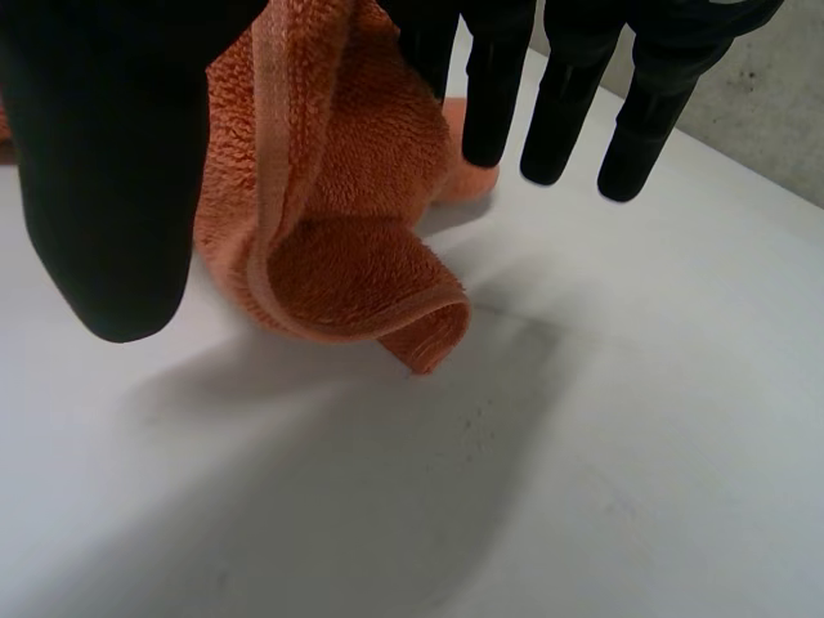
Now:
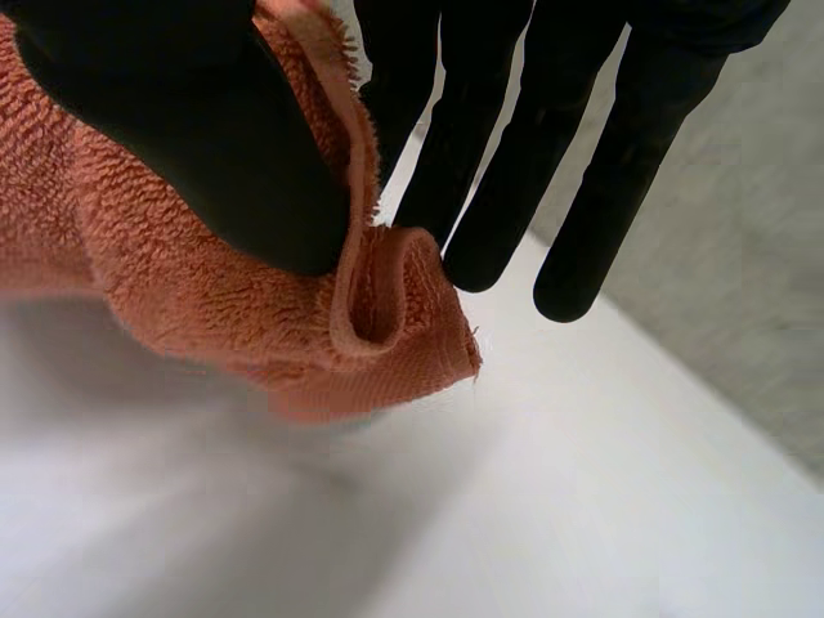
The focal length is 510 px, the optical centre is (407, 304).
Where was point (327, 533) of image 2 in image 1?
[535, 371]
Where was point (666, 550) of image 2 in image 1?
out of view
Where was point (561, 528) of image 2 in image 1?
[788, 370]
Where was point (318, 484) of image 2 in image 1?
[508, 324]
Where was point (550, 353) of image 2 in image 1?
[703, 208]
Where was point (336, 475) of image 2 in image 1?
[524, 315]
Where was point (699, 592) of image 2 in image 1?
out of view
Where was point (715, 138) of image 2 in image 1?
out of view
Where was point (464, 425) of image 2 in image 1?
[641, 270]
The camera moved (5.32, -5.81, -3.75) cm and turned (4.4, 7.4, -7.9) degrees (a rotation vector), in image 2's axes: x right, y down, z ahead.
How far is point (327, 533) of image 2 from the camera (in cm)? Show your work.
In image 1: (535, 371)
Lens distortion: small
With the camera's turn undone = (535, 371) rotated by (-4.4, -7.4, 7.9) degrees = (455, 422)
Shift in x = 455 − 327 = 128 px
Pixels from centre = 455 − 407 = 48 px
Depth = (focal length × move right − pixels from centre × move ahead) / shift = (510 × 5.32 − 48 × (-3.75)) / 128 = (2713.2 − (-180)) / 128 = 2893.2 / 128 = 22.6 cm
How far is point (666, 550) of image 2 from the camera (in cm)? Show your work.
In image 1: out of view, so can't triangulate
Depth ≈ 33.0 cm
